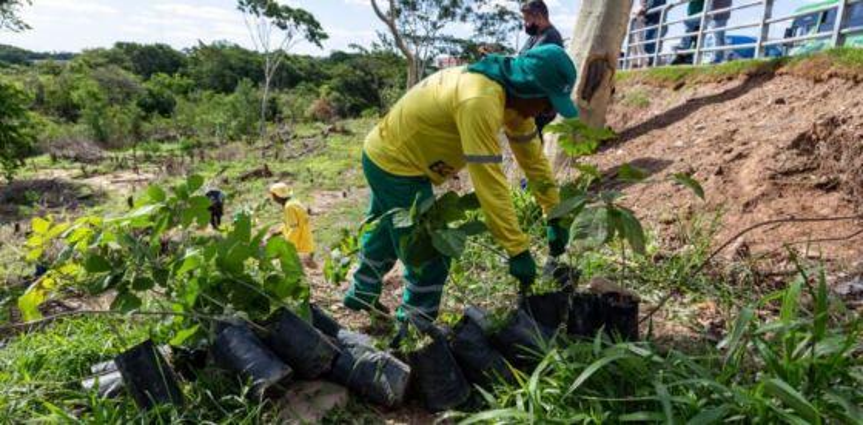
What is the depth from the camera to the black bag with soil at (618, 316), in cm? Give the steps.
Edges: (622, 292), (622, 338)
Actual size across the view ≈ 16.9 cm
Size in pixels = 338 - 292 = 46 px
Focal length ≈ 550 px
Distance = focal length * actual size / size in pixels = 550 * 16.9 / 46 = 202.1 cm
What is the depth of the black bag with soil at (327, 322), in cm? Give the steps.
Edges: (310, 304), (340, 329)
Actual size across the view ≈ 16.6 cm
Size in pixels = sqrt((340 - 310)^2 + (329 - 304)^2) = 39 px
Distance = focal length * actual size / size in pixels = 550 * 16.6 / 39 = 234.1 cm
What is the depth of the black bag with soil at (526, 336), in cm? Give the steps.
Edges: (497, 329), (538, 361)
Actual size across the view ≈ 18.8 cm
Size in pixels = sqrt((538 - 497)^2 + (361 - 329)^2) = 52 px
Distance = focal length * actual size / size in pixels = 550 * 18.8 / 52 = 198.8 cm
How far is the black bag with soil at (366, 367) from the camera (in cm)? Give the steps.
Edges: (334, 339), (407, 387)
Actual size across the view ≈ 32.2 cm
Size in pixels = sqrt((407 - 334)^2 + (387 - 339)^2) = 87 px
Distance = focal length * actual size / size in pixels = 550 * 32.2 / 87 = 203.6 cm
